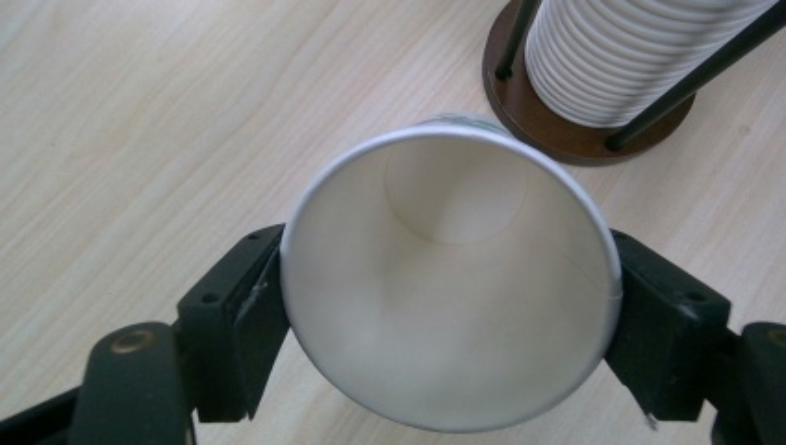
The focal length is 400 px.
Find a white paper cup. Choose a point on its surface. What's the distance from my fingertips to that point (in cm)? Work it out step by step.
Where the fingertips would meet: at (427, 249), depth ≈ 11.4 cm
White paper cup: at (451, 280), depth ≈ 11.9 cm
Ahead = object depth - fingertip depth = 11.9 - 11.4 = 0.5 cm
Right of the fingertips ≈ 0.8 cm
Down from the fingertips ≈ 1.0 cm
Distance = √(ahead² + right² + down²) = √(0.5² + 0.8² + 1.0²) = 1.4 cm
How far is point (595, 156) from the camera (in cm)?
19.4
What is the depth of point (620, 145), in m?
0.188
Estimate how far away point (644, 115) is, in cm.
16.4
